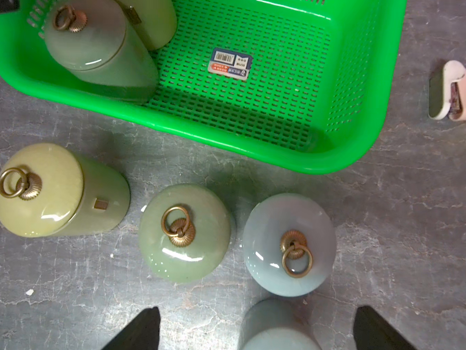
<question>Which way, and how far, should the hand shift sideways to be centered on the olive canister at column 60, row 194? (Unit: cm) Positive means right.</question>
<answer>-17.0</answer>
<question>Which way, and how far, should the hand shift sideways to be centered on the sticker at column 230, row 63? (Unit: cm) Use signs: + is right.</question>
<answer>-3.3</answer>
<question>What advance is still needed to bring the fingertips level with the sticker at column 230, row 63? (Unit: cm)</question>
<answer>29.1</answer>
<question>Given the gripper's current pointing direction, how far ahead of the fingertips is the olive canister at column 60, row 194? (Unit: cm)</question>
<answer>11.6</answer>
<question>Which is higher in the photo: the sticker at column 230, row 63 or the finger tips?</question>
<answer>the sticker at column 230, row 63</answer>
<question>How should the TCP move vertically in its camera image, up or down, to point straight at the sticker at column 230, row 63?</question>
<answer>up</answer>
